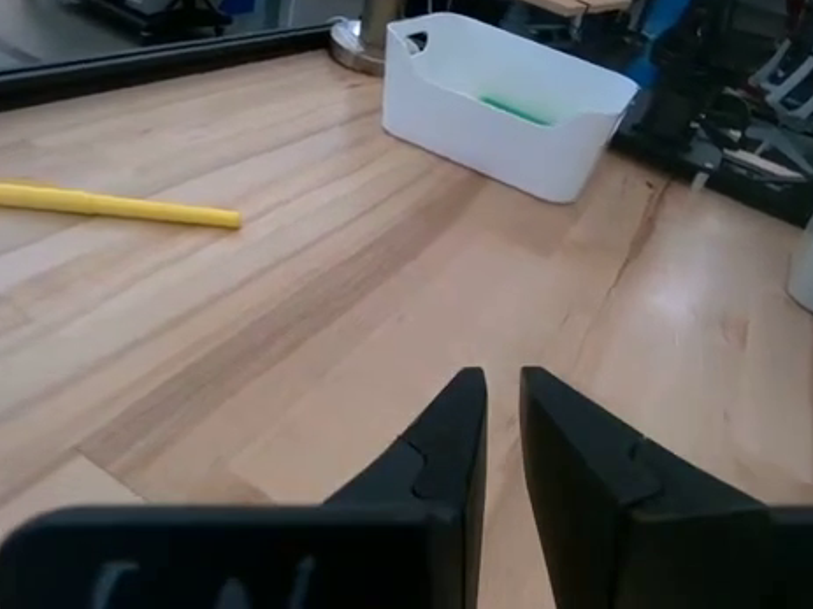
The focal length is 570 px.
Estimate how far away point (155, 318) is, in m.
0.261
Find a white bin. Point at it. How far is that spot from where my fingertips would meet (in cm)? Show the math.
Where the fingertips would meet: at (507, 398), depth ~ 11.0 cm
White bin: at (478, 64), depth ~ 54.2 cm
Ahead = object depth - fingertip depth = 54.2 - 11.0 = 43.2 cm
Right of the fingertips ~ 1.3 cm
Down from the fingertips ~ -24.3 cm
Total distance = sqrt(ahead**2 + right**2 + down**2) = sqrt(43.2**2 + 1.3**2 + (-24.3)**2) = 49.6 cm
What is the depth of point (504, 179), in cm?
45.7
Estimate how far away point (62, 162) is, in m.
0.337
